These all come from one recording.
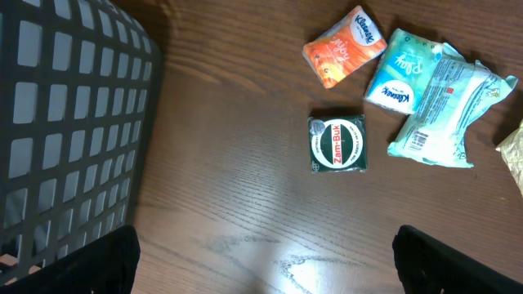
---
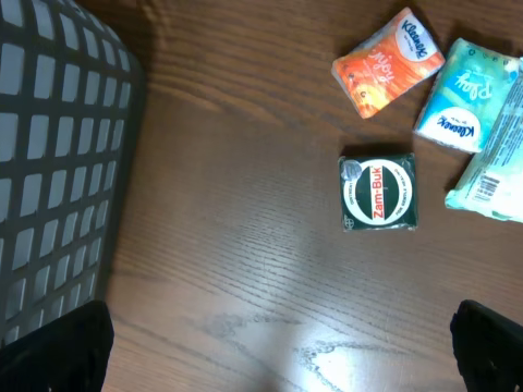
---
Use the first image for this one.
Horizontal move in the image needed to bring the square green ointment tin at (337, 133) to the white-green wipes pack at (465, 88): right.
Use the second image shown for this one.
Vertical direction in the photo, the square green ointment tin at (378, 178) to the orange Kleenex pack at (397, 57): up.
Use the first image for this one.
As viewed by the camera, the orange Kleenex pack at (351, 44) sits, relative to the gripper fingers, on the right.
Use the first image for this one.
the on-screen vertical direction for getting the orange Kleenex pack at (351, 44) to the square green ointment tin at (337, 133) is down
